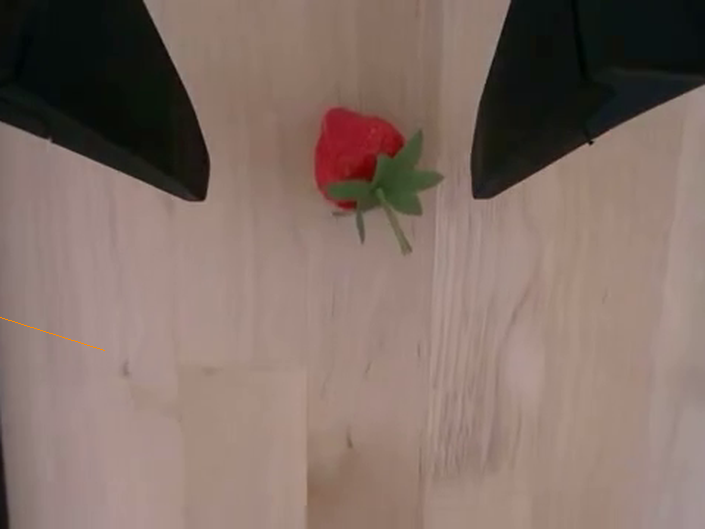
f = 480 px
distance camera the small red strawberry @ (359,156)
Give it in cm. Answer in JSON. {"answer_cm": 13.9}
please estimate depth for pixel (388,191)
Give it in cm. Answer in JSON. {"answer_cm": 14.6}
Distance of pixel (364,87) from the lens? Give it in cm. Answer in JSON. {"answer_cm": 16.7}
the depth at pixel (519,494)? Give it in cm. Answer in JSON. {"answer_cm": 19.1}
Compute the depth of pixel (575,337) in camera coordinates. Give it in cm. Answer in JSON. {"answer_cm": 18.1}
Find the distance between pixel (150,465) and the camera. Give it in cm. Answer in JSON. {"answer_cm": 18.7}
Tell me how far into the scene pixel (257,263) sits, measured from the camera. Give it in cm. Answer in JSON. {"answer_cm": 17.6}
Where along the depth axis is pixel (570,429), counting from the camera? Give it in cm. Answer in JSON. {"answer_cm": 18.7}
